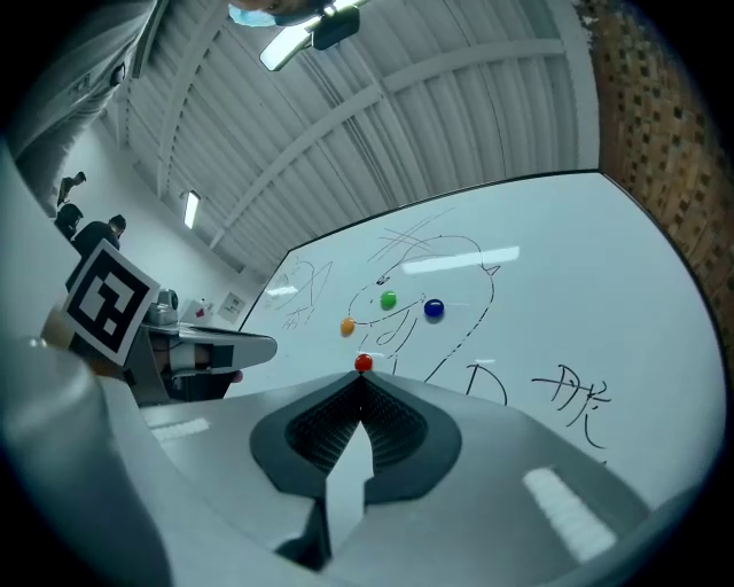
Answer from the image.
1. Would the point at 213,314 be farther from the viewpoint than the point at 477,335? Write 1 for yes and 0 for no.
1
2. distance from camera to the point at 224,306?
3.20 m
3. is the camera less than 0.9 m away from the point at 374,138
Write 1 for yes and 0 for no.
0
